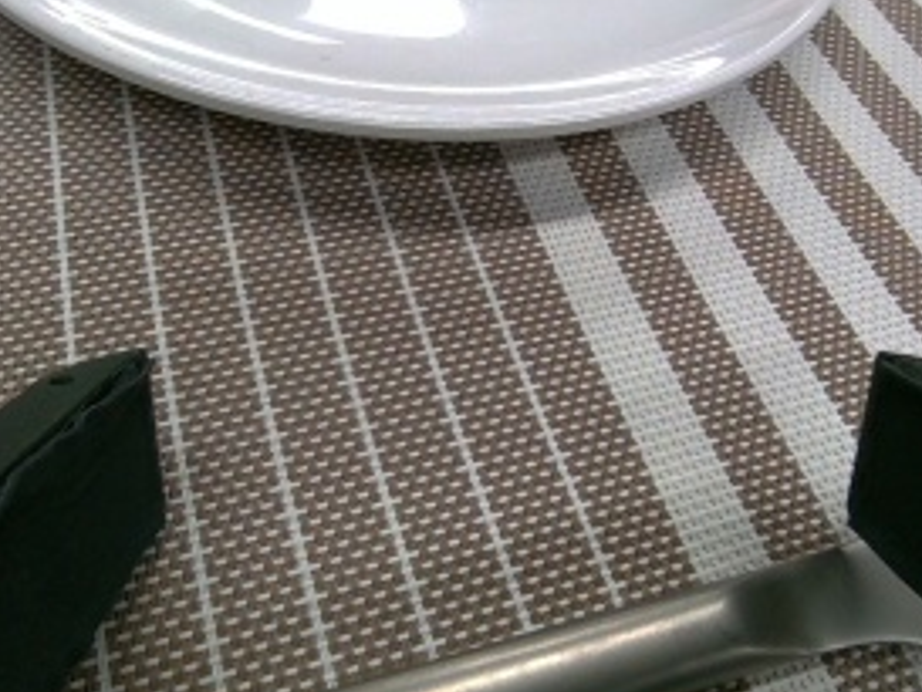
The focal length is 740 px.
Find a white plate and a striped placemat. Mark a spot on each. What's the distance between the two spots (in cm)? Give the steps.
White plate: pixel (396, 35), depth ~ 14.3 cm
Striped placemat: pixel (515, 346), depth ~ 11.5 cm
Gap in the image plane ~ 6.4 cm
Depth gap = 14.3 - 11.5 = 2.8 cm
Straight-line distance = sqrt(gap in the image plane**2 + depth gap**2) = sqrt(6.4**2 + 2.8**2) = 7.0 cm
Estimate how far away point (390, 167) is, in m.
0.13
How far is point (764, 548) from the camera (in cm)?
10.2
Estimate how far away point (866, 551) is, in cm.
9.4
